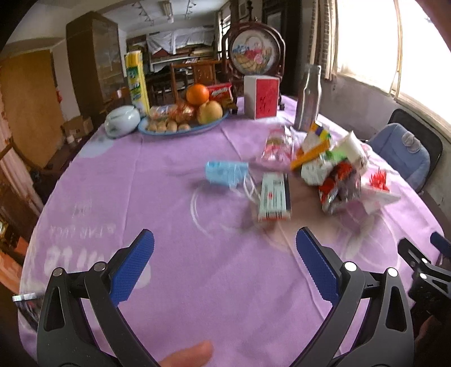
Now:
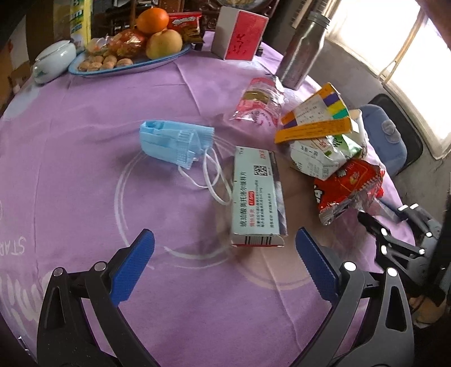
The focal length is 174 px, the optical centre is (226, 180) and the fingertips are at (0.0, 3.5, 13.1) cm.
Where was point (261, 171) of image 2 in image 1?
[276, 183]
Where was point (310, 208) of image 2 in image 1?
[316, 206]
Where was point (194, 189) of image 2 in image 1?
[239, 197]
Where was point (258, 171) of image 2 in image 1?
[274, 183]
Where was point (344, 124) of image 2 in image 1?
[326, 143]
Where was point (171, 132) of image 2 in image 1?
[224, 166]
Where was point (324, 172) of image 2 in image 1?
[320, 179]
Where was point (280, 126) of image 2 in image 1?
[294, 159]
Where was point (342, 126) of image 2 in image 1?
[325, 145]
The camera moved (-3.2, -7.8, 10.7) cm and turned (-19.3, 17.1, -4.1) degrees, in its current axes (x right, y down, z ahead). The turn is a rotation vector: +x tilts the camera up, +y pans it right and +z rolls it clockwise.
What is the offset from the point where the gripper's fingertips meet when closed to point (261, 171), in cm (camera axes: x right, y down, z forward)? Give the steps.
In image 1: (276, 183)
Lens distortion: small
Corrected for the turn = (276, 183) rotated by (19.3, -17.1, 4.1) degrees = (225, 125)
Disparity in y = 125 - 171 = -46 px
Pixels from centre = 125 - 180 = -55 px
Depth = (focal length * move down - pixels from centre * move ahead) / disparity = (174 * (-7.8) - (-55) * 10.7) / (-46) = (-1357.2 - (-588.5)) / (-46) = -768.7 / (-46) = 16.7 cm
Right of the camera = (x - centre x) * depth / focal length = (261 - 226) * 16.7 / 174 = 3.4 cm
Down from the camera = (y - centre y) * depth / focal length = (171 - 180) * 16.7 / 174 = -0.9 cm
From the fingertips = (right, down, depth) - fingertips = (3.4, -0.9, 16.7) - (0.0, 3.5, 13.1) = (3.4, -4.4, 3.6) cm
Between the fingers? no
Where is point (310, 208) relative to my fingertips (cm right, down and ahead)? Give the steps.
In image 1: (316, 206)
Lens distortion: significant, but it mostly cancels in the depth
Corrected for the turn = (316, 206) rotated by (19.3, -17.1, 4.1) degrees = (257, 151)
Disparity in y = 151 - 208 = -57 px
Pixels from centre = 151 - 180 = -29 px
Depth = (focal length * move down - pixels from centre * move ahead) / disparity = (174 * (-7.8) - (-29) * 10.7) / (-57) = (-1357.2 - (-310.3)) / (-57) = -1046.9 / (-57) = 18.4 cm
Right of the camera: about 9.9 cm
Down from the camera: about 3.2 cm
From the fingertips = (right, down, depth) - fingertips = (9.9, 3.2, 18.4) - (0.0, 3.5, 13.1) = (9.9, -0.3, 5.3) cm
Between the fingers? no
